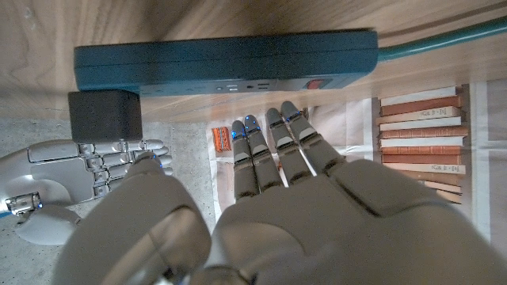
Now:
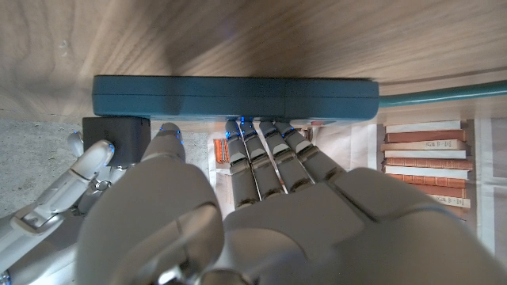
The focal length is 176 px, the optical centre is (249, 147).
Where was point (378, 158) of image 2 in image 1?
[373, 133]
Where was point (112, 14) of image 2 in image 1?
out of view
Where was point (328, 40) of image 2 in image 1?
out of view
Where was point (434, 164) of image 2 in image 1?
[429, 133]
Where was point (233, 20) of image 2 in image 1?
out of view
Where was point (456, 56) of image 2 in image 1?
out of view
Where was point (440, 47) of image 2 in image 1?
out of view
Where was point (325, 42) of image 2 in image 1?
out of view
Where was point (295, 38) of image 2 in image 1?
out of view
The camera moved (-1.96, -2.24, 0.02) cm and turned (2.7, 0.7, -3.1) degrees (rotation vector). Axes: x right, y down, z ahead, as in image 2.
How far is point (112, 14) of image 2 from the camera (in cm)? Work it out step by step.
In image 1: out of view, so can't triangulate
Estimated depth ≈ 8.8 cm
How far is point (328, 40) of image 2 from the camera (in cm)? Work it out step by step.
In image 1: out of view, so can't triangulate
Estimated depth ≈ 10.2 cm
